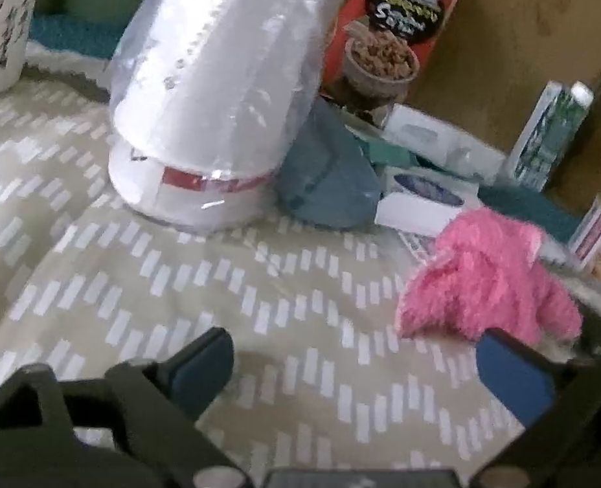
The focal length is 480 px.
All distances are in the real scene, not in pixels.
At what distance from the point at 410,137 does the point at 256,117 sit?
0.645 feet

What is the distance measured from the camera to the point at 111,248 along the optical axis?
0.172 metres

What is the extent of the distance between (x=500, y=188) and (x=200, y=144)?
31.2 cm

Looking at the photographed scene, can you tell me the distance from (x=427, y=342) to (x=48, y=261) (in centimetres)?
15.3

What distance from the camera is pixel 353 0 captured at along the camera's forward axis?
1.165 ft

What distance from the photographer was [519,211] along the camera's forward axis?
1.237 ft

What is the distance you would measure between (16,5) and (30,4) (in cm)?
1.7

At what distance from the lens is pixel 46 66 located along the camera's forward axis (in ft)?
0.882

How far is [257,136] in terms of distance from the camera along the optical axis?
19.1cm

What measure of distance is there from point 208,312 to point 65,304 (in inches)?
2.00

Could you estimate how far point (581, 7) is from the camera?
0.419 m

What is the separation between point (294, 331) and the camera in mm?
176

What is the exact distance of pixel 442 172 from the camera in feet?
1.075

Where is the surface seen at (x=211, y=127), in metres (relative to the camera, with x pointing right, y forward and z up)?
(-0.034, 0.177, 0.044)

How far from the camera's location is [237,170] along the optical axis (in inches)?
7.57

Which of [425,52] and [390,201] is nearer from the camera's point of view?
[390,201]

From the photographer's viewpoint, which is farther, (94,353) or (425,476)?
(94,353)

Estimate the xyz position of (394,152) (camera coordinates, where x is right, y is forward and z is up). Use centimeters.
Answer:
(6.5, 32.6, 6.4)

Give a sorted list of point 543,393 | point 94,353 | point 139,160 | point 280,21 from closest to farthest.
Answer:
point 543,393 < point 94,353 < point 280,21 < point 139,160

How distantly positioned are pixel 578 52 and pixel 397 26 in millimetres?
256

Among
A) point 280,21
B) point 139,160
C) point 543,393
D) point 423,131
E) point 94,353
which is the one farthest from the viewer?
point 423,131

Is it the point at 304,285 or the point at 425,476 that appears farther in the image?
the point at 304,285

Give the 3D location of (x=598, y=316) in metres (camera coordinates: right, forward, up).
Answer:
(0.175, 0.244, -0.046)
